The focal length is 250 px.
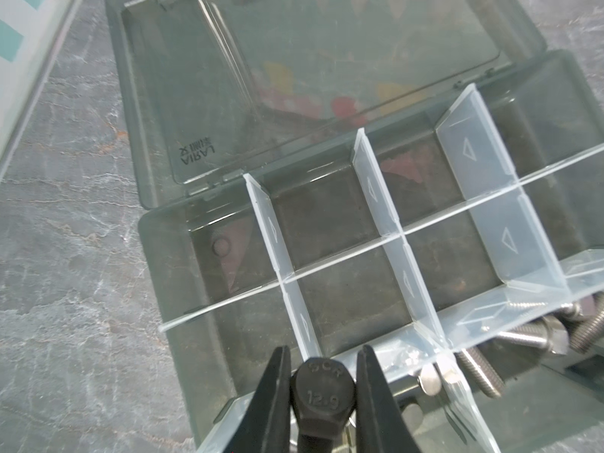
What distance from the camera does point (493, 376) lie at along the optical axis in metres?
0.16

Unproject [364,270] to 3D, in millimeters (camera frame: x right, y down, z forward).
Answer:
(49, 31, 193)

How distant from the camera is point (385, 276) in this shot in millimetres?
191

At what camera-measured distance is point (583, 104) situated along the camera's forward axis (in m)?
0.15

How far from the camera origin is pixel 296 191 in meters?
0.20

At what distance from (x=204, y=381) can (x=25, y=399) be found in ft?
0.51

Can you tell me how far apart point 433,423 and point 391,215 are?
142 mm

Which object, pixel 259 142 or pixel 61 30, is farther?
pixel 61 30

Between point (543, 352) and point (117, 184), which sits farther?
point (117, 184)

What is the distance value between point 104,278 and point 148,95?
14.7 cm

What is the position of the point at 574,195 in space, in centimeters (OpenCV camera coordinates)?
(20.4, -2.2, 17.1)

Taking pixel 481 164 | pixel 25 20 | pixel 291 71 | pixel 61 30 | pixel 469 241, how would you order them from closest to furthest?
pixel 481 164, pixel 469 241, pixel 291 71, pixel 61 30, pixel 25 20

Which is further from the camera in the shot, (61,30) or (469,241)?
(61,30)

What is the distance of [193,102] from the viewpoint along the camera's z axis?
0.716 feet

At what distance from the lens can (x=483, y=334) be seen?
0.422ft

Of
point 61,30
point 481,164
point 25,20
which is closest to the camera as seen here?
point 481,164

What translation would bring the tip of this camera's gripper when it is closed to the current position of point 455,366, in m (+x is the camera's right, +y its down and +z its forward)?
(0.073, 0.020, 0.032)

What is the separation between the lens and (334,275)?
0.20 meters

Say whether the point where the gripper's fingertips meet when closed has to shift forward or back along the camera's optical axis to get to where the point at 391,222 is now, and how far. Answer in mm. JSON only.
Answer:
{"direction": "forward", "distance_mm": 50}

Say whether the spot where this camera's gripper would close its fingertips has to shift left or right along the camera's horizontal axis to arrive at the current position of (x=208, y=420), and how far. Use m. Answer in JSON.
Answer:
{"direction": "left", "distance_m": 0.062}

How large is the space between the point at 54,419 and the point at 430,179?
1.097 ft

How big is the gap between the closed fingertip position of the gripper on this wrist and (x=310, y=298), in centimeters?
10.0

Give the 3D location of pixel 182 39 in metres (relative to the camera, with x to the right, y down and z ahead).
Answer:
(-0.105, -0.155, 0.228)

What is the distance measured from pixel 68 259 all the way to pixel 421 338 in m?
0.28

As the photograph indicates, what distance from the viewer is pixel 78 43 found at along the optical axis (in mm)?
241

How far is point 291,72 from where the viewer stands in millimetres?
215

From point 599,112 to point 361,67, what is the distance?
163 millimetres
